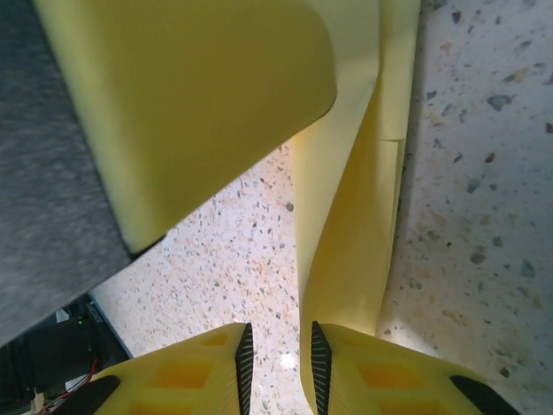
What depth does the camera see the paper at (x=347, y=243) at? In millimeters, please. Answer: 102 mm
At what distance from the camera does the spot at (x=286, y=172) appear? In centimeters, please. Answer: 12.4 cm
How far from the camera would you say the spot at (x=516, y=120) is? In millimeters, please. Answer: 71 mm
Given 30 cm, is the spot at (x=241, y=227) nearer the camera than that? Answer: yes
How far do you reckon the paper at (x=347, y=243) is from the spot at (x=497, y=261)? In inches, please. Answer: 1.5 in
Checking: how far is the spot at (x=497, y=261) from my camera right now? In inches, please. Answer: 3.0 in
